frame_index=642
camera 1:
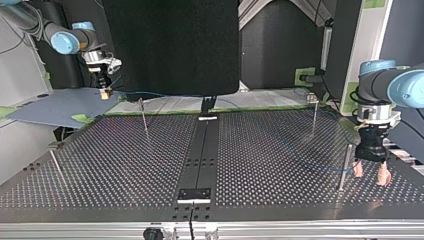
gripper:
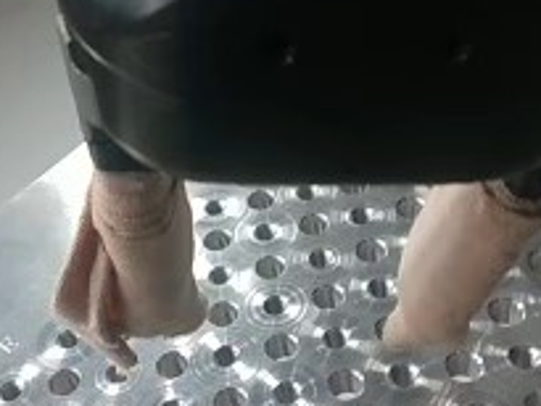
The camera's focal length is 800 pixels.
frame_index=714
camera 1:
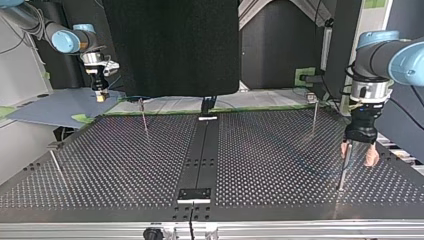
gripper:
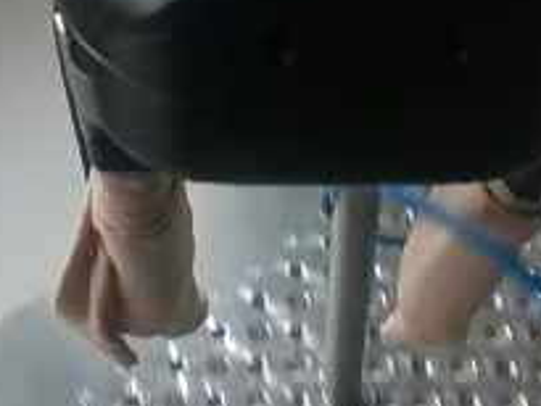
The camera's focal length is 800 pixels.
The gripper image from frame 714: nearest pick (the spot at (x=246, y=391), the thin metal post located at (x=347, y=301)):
the thin metal post located at (x=347, y=301)
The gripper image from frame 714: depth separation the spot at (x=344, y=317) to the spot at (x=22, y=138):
143mm
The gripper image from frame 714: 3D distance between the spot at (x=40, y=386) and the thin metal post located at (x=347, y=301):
120mm
